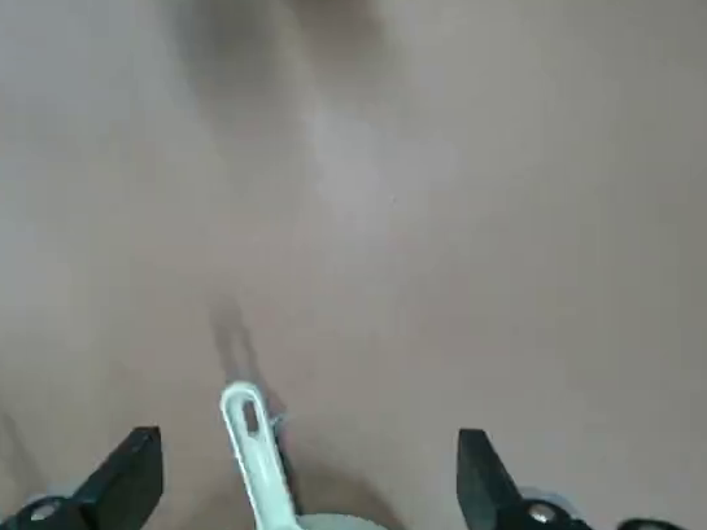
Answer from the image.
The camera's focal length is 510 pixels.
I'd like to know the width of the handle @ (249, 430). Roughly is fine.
3 centimeters
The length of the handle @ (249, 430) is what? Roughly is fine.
12 centimeters
